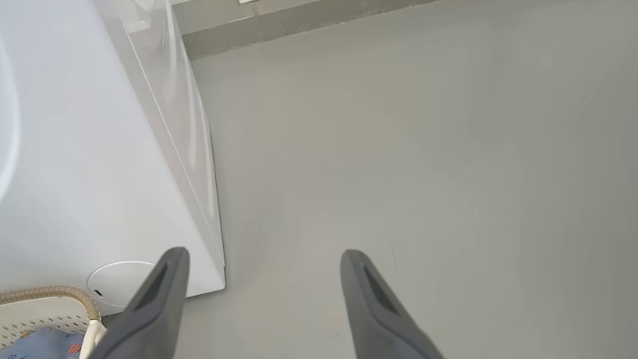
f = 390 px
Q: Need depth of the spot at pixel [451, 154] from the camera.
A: 0.670 m.
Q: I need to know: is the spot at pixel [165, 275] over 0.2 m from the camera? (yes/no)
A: No.
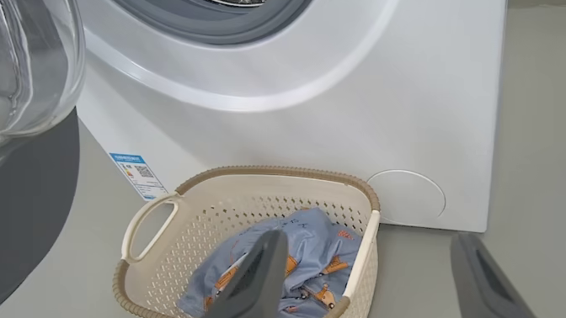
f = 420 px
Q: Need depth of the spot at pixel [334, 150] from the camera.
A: 0.504 m.
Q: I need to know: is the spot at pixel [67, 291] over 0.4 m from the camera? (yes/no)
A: Yes.
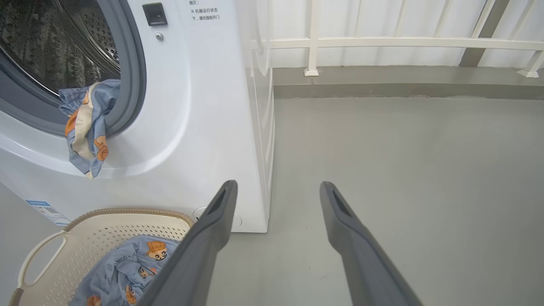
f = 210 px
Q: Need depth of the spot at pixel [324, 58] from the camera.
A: 1.115 m.
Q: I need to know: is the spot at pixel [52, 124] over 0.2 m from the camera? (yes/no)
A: Yes.
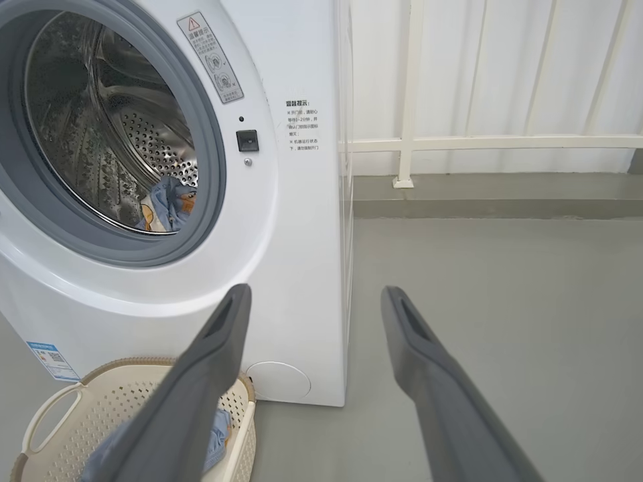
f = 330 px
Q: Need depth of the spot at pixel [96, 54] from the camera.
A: 0.612 m.
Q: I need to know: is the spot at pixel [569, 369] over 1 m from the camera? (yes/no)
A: No.
